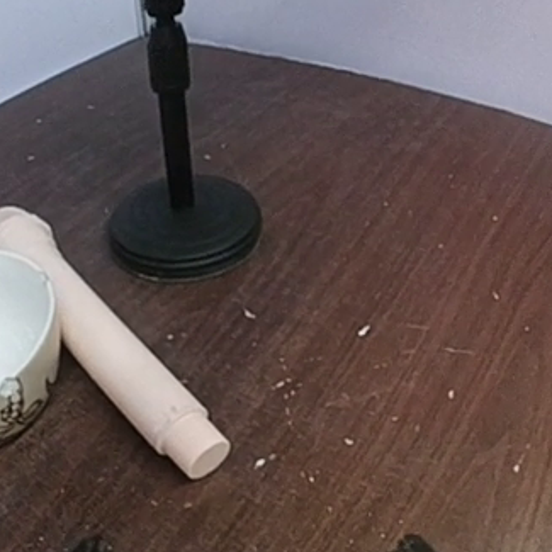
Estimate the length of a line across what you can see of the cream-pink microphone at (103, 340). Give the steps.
Real size ≈ 3.3 cm
Edges: (78, 362), (125, 322)
Size in pixels = √((125 − 78)² + (362 − 322)²) = 62 px
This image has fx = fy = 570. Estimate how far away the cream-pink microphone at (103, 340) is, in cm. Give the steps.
Distance from the camera = focal length × real size / size in pixels = 570 × 3.3 / 62 = 30.3 cm
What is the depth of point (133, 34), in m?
0.812
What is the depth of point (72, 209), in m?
0.439
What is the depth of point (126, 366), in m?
0.278
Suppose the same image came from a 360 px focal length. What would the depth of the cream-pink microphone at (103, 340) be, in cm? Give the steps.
Distance from the camera = focal length × real size / size in pixels = 360 × 3.3 / 62 = 19.2 cm
